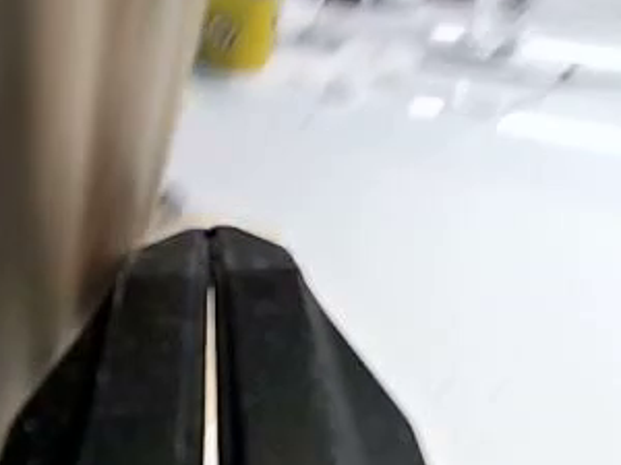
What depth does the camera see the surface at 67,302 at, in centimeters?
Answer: 8.0 cm
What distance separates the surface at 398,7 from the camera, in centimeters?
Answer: 69.2 cm
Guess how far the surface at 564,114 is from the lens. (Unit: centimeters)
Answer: 51.7 cm
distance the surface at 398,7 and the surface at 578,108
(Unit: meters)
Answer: 0.241 m
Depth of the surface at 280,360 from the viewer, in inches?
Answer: 2.6 in
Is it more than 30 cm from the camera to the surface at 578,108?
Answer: yes
